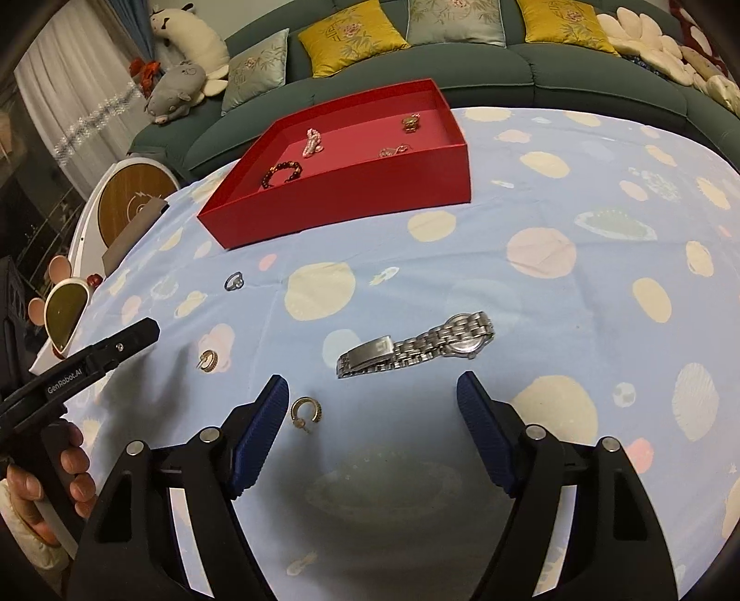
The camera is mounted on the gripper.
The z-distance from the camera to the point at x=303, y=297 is 7.6 inches.
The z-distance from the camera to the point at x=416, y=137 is 11.2 inches.
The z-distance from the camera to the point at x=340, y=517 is 4.2 inches.
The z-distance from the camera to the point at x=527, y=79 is 21.5 inches.
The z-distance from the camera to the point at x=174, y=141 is 37.1 inches.
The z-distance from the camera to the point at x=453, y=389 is 5.0 inches.
